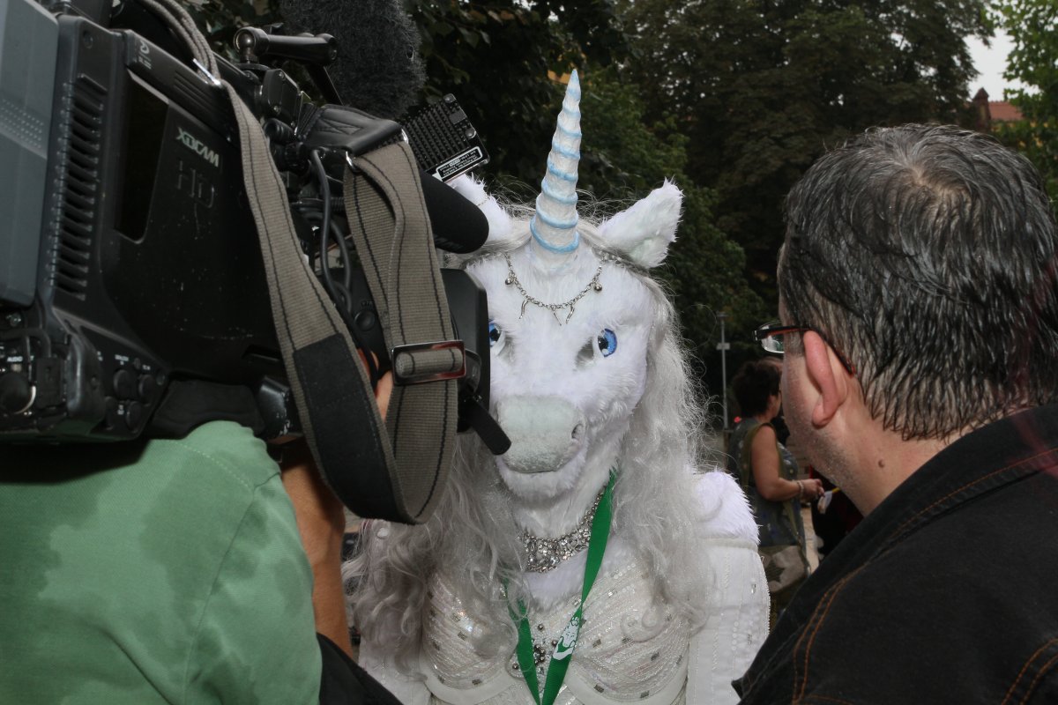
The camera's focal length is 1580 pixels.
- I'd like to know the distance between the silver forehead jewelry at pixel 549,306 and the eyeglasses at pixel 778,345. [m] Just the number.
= 0.44
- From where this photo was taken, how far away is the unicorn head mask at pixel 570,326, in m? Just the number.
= 1.73
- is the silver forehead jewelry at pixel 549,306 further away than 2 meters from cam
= No
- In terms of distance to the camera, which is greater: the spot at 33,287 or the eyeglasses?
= eyeglasses
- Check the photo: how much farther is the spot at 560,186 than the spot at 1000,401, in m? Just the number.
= 0.53
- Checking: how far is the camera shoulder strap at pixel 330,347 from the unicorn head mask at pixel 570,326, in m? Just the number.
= 0.65
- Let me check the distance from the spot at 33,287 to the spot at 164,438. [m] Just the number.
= 0.14
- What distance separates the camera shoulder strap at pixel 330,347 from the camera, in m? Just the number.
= 1.10
